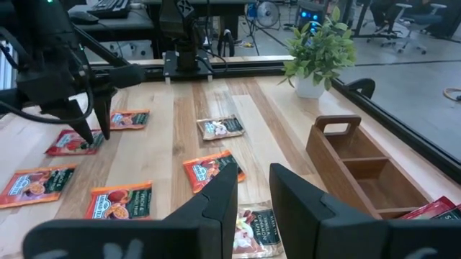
(1) A person facing toward the camera: which side of the red-orange tea sachet @ 120,202 is the potted plant on for them, right or left?
Solution: left
(2) To swap the places of the red sachet @ 442,205 and the red-orange tea sachet @ 120,202, which way in the image must the red sachet @ 442,205 move, right or left?
Solution: left
(3) Which side edge of the image, right or left, would the potted plant reach if pushed sideways along the longest route out?
Solution: left
(4) With scissors working up from the picture's bottom, which of the potted plant or the red-orange tea sachet @ 120,202 do they reach first?
Solution: the red-orange tea sachet
(5) Was the camera aimed too far left to have the red sachet @ 442,205 centred?
Solution: yes
(6) Under the rule 'ignore the potted plant unless it is the nearer of it and the red sachet @ 442,205 to the lens', is the potted plant ignored?
Solution: yes
